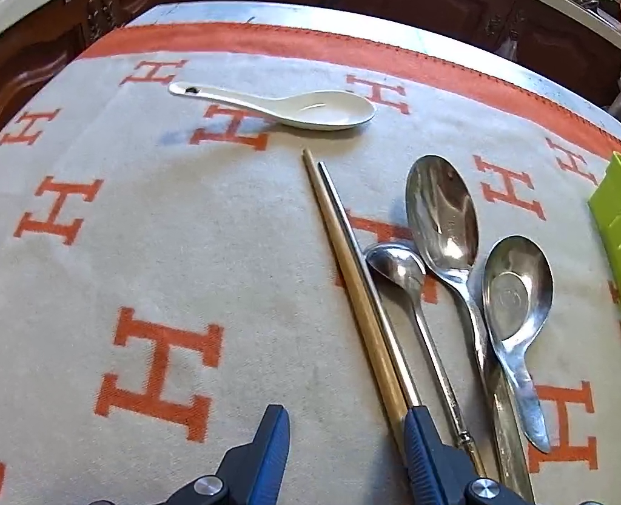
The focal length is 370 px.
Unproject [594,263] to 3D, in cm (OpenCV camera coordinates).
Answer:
(18.2, -0.2, 19.0)

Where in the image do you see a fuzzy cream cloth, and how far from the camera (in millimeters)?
(114, 252), 157 millimeters

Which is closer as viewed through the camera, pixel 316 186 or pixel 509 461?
pixel 509 461

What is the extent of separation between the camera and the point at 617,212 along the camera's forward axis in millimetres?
191

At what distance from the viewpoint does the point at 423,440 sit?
0.092 m

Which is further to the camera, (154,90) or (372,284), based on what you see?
(154,90)

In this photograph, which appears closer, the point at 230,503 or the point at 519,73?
the point at 230,503

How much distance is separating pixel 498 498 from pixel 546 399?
0.323 feet

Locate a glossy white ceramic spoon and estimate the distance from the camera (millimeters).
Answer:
[284, 108], 219 millimeters

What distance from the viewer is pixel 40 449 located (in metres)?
0.102

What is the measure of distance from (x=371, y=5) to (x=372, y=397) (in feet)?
2.970

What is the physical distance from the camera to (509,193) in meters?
0.213

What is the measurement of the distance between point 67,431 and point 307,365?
100mm

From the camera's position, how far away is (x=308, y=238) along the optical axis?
17.1 cm

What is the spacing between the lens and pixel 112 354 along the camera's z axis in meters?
0.130

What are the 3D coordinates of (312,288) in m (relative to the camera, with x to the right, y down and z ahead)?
(0.001, 0.015, 0.156)

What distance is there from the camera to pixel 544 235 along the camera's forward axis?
19.5cm

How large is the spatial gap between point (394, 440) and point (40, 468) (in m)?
0.141

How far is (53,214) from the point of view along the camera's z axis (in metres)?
0.169
